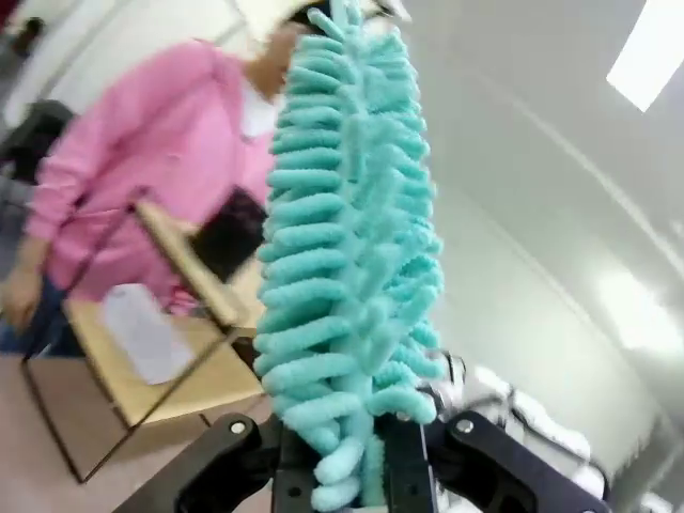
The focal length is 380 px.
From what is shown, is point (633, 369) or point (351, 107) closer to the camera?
point (351, 107)

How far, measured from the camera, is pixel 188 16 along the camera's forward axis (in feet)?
6.863

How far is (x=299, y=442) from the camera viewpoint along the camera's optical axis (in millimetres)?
100

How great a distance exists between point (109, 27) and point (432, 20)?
7.621 feet

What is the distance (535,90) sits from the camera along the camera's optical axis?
221.7 centimetres

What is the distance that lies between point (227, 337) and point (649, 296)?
10.589ft

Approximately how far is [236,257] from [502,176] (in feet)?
10.509

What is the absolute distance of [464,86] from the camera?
8.970 ft

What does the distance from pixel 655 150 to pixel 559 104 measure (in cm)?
72.5

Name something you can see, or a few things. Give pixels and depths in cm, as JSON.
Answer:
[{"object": "shelf", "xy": [216, 382], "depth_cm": 64.7}, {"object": "fluffy teal duster", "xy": [347, 235], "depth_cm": 11.2}]

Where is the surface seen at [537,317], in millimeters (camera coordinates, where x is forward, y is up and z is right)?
(3637, -428, 1923)

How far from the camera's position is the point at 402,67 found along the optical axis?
0.442ft

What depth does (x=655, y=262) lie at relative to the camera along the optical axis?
2.188m

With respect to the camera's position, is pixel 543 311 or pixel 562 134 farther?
pixel 543 311

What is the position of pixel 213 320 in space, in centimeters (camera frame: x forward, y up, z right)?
(36.2, -4.3, -13.4)

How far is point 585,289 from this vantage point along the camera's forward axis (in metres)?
3.103

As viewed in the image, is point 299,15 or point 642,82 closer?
point 299,15

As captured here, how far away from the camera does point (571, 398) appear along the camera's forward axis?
332.3 cm
